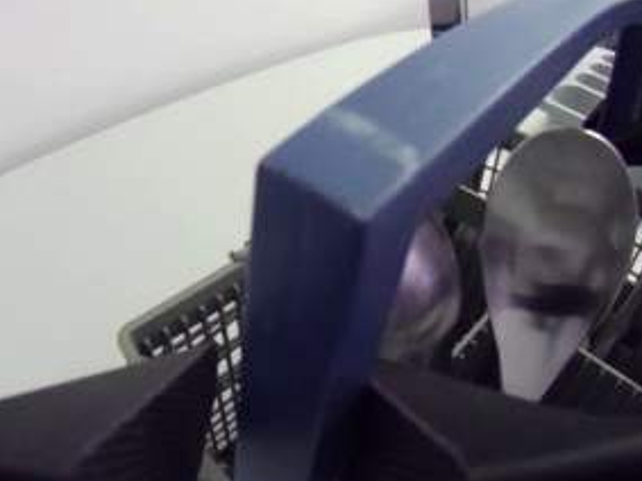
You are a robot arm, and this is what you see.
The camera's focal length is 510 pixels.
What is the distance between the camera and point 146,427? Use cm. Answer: 6.1 cm
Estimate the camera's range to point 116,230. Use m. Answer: 0.362 m
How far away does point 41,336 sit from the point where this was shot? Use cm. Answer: 28.0 cm
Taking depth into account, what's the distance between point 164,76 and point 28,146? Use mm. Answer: 171 mm
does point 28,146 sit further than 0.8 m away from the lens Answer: no
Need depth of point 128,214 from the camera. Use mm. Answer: 376 mm
